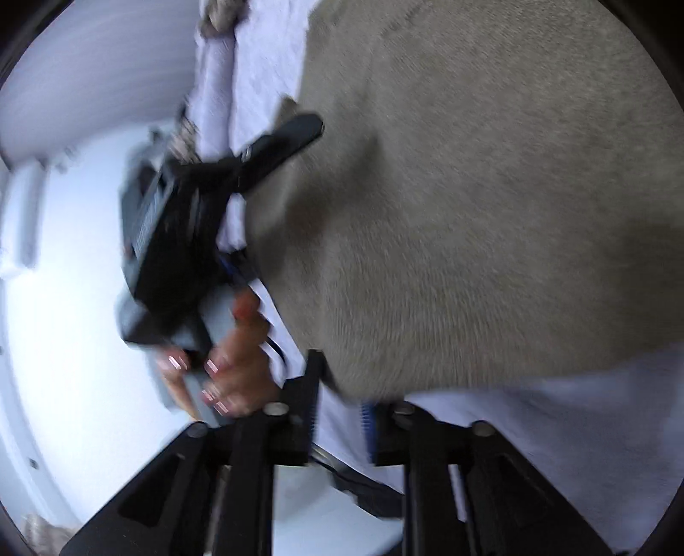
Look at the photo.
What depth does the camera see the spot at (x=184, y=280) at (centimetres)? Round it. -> Approximately 12 centimetres.
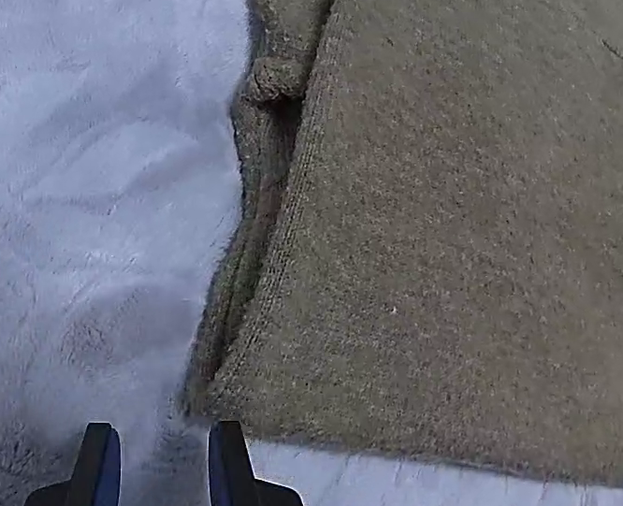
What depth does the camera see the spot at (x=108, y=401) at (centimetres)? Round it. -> Approximately 14 centimetres.
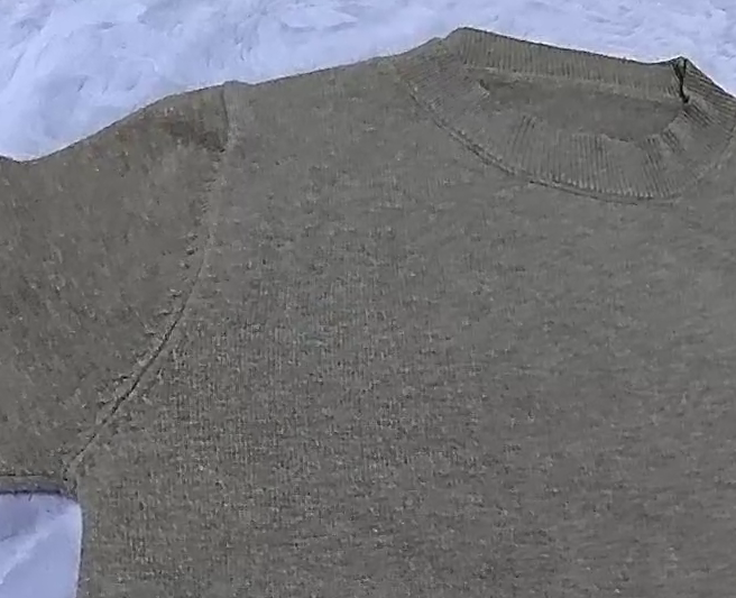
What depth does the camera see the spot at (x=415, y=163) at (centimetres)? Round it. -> Approximately 29 centimetres.
